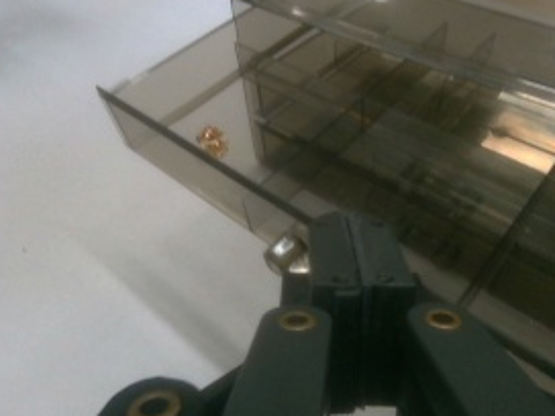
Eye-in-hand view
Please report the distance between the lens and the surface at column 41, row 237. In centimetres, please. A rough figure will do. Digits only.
26
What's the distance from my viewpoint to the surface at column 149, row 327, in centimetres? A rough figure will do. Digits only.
21
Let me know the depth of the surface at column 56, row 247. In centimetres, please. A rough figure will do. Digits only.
25
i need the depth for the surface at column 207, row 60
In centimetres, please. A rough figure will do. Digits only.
21
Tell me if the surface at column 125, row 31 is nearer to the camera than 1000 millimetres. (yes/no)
Yes
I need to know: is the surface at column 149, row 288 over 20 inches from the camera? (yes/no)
No
